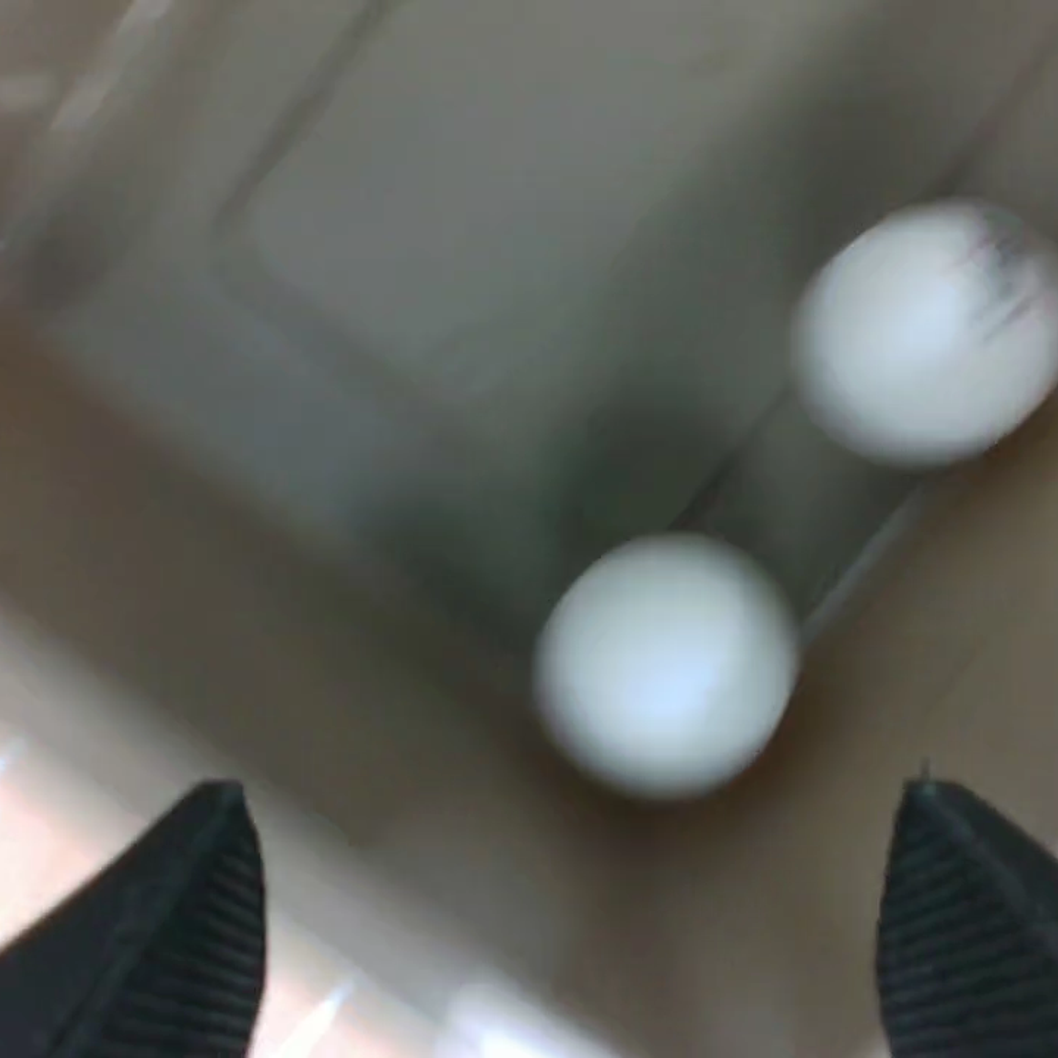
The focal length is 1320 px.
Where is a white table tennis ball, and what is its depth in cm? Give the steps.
Position in the image: (670, 634)
Opposite edges: (607, 783), (725, 546)
Apparent size = √((725 - 607)² + (783 - 546)²) = 265 px
Actual size ≈ 4.5 cm
Depth = focal length × actual size / apparent size = 1320 × 4.5 / 265 = 22.4 cm
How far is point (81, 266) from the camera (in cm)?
23.9
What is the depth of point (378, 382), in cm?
24.2
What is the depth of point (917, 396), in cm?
21.2
